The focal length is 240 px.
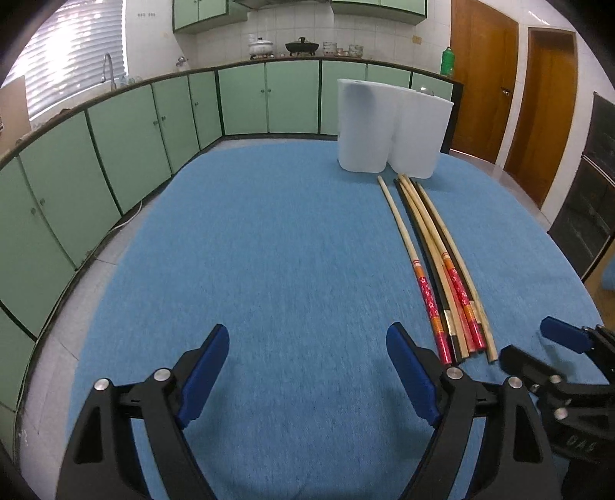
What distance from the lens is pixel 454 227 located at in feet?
0.729

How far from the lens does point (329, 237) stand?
20.6 cm

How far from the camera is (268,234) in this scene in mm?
209

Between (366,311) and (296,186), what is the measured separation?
6.91 inches

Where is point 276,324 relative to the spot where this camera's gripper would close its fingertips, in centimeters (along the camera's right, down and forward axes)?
(-2.0, 0.6, 1.7)

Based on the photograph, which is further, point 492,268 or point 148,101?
point 148,101

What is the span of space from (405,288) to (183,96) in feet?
6.194

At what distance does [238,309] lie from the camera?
154 millimetres

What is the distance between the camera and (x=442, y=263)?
0.179 metres

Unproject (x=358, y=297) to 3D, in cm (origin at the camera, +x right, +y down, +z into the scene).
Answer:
(3.6, 2.5, 16.3)

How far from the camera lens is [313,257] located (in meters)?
0.190

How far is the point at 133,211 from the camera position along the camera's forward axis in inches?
44.72

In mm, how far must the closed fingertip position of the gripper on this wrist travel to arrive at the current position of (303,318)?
21

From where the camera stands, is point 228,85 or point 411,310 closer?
point 411,310

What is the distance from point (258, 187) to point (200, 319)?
0.177 meters

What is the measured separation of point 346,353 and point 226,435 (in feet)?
0.285

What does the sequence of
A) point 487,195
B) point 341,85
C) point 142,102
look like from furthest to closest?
point 142,102 → point 487,195 → point 341,85

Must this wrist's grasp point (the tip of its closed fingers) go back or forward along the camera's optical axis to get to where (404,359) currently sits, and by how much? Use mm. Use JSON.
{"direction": "back", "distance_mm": 39}

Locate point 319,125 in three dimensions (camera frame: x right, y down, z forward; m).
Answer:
(0.107, -1.172, 1.797)

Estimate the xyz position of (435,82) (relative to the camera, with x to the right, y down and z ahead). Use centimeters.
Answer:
(103.0, -143.8, 126.1)

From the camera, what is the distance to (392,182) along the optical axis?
0.931 ft

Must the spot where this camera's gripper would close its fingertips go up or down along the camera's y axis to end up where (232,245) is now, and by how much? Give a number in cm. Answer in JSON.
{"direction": "up", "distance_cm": 4.8}

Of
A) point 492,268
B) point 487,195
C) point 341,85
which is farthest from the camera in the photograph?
point 487,195

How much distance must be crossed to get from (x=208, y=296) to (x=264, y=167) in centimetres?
21.4

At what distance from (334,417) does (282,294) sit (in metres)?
0.089

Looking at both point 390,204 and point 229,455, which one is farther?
point 390,204

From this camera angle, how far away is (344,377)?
0.123 metres
